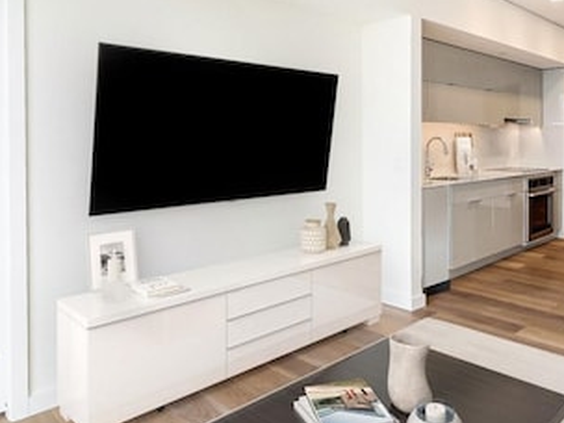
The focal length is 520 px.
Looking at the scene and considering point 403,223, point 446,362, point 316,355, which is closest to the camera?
point 446,362

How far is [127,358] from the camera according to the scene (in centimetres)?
264

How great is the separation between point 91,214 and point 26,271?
1.22 ft

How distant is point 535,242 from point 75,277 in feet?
16.1

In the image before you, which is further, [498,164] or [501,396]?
[498,164]

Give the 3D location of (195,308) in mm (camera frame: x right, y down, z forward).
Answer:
(-399, 472, 2832)

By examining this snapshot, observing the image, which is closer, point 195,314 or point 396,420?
point 396,420

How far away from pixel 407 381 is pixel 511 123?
16.8ft

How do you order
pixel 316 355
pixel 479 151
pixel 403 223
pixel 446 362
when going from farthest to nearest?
1. pixel 479 151
2. pixel 403 223
3. pixel 316 355
4. pixel 446 362

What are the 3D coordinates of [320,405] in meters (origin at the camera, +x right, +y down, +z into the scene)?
(0.14, 0.63, 1.82)

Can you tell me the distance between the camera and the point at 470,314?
3831 mm

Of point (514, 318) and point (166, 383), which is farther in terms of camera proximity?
point (514, 318)

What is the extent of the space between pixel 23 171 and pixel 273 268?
4.50ft

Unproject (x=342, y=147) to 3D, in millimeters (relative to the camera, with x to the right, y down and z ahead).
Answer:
(494, -509, 4058)

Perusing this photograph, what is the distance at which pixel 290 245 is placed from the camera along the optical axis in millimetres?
3813

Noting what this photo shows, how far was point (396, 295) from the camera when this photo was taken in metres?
4.11

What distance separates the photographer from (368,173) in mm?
4168

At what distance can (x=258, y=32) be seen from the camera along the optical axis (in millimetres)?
3436

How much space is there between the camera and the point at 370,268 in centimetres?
365

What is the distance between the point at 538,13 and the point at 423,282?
3.22m

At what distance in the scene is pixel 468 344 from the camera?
3293mm

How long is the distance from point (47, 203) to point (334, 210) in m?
1.74

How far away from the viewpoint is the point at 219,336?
2.94 meters
